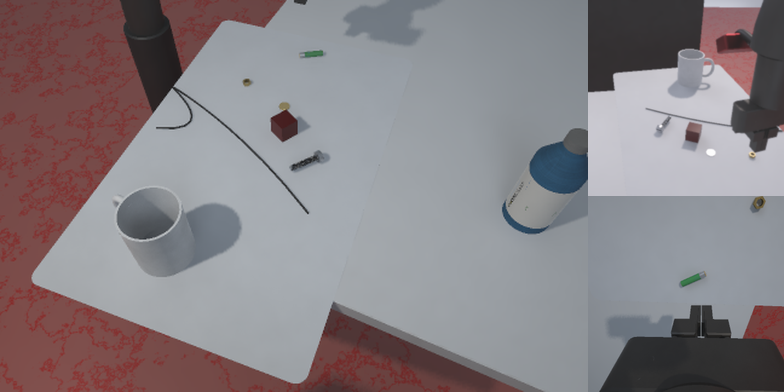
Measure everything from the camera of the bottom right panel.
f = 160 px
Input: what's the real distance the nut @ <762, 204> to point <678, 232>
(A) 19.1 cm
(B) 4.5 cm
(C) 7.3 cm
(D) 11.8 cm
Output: D
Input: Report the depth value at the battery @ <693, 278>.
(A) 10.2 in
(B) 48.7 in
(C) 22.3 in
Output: A
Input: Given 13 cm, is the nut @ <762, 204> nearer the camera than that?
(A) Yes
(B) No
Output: B
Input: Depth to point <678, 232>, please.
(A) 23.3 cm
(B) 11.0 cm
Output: A
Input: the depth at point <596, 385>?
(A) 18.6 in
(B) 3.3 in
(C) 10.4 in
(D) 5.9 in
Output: A
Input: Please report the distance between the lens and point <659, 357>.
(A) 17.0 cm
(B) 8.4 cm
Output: B
